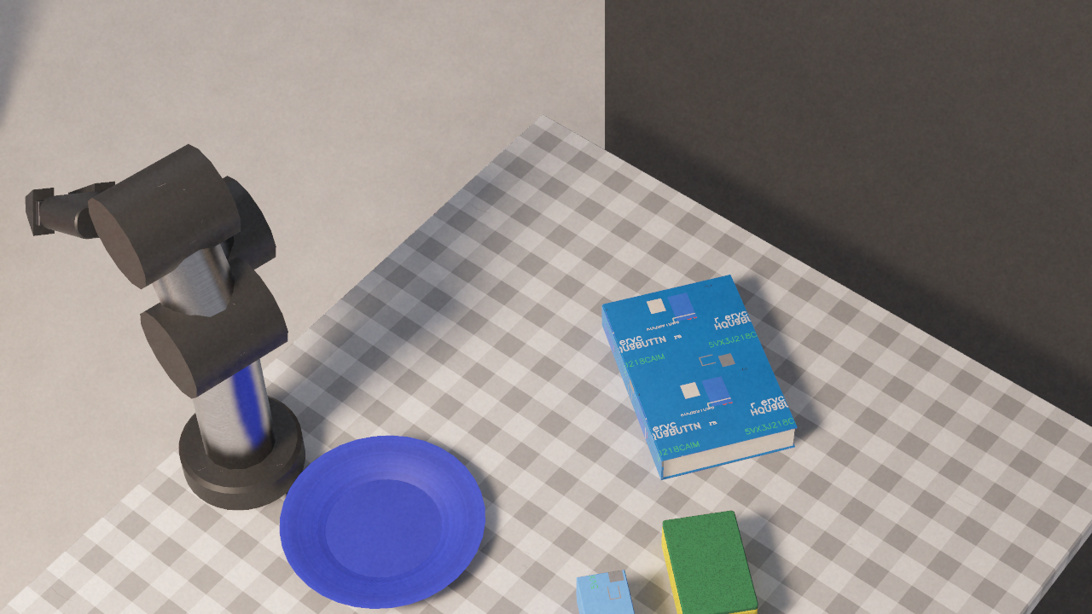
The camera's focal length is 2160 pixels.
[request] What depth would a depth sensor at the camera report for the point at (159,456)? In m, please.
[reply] 2.80 metres.
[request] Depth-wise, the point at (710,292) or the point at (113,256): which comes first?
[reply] The point at (113,256).
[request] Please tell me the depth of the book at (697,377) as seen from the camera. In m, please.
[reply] 2.00 metres.
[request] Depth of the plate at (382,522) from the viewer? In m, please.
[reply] 1.94 metres.
